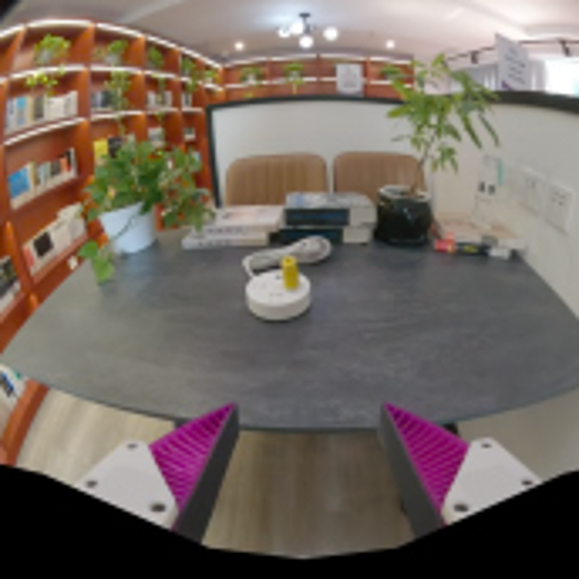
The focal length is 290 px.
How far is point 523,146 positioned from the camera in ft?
1.59

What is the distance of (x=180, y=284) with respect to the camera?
55.3cm

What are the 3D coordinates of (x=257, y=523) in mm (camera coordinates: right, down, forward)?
(-119, 779, 741)

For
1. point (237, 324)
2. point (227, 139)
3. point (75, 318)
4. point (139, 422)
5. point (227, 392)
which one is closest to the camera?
point (227, 392)

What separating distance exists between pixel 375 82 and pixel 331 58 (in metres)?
0.83

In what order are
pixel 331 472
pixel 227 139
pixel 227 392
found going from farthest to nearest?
1. pixel 227 139
2. pixel 331 472
3. pixel 227 392

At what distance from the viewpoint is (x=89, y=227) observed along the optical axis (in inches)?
72.87

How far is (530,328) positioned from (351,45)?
4872mm

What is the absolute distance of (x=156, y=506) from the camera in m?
0.06

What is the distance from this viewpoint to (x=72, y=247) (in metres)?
1.61

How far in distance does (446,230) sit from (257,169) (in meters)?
0.79

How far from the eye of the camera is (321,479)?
884mm

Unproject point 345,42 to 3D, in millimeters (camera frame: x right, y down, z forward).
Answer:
(780, -3769, 3185)

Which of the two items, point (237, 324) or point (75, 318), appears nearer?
point (237, 324)

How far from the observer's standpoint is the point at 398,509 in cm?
73.0

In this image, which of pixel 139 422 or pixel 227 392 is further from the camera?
pixel 139 422

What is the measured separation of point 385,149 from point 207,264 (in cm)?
139.2

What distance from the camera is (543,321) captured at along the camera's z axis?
0.37 meters

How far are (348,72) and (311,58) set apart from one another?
3.47 meters

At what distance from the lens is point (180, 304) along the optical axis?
0.49 meters

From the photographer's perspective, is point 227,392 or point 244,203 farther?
point 244,203

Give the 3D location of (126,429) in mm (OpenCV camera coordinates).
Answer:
(-729, 610, 1040)

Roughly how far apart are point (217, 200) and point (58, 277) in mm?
1321
